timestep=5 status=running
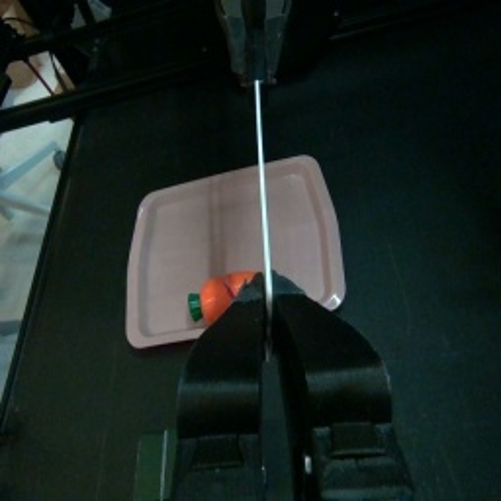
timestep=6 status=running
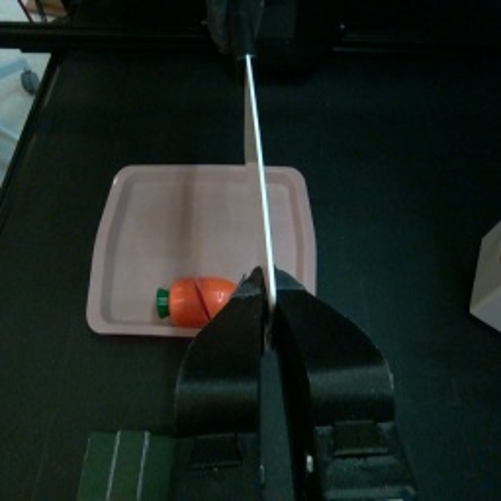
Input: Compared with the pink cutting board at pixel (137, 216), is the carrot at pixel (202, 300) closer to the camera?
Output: yes
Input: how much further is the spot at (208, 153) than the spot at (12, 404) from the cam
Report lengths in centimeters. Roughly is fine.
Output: 12
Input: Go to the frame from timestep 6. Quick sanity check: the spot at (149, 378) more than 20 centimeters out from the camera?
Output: yes
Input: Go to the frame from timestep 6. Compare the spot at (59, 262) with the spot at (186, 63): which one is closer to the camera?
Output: spot at (59, 262)
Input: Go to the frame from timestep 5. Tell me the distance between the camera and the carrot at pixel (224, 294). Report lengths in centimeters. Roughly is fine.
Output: 29
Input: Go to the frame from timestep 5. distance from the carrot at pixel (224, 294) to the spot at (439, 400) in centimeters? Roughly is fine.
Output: 19
